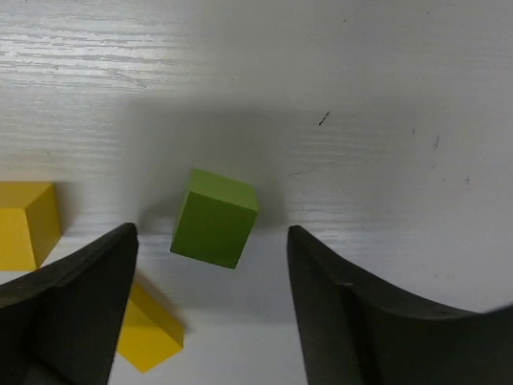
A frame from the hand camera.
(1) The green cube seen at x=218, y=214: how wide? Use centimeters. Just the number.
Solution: 2.4
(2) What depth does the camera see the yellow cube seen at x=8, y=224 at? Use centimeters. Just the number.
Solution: 12.7
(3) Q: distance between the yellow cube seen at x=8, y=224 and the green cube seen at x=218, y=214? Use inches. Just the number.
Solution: 2.8
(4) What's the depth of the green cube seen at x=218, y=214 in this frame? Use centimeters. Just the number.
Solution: 12.7
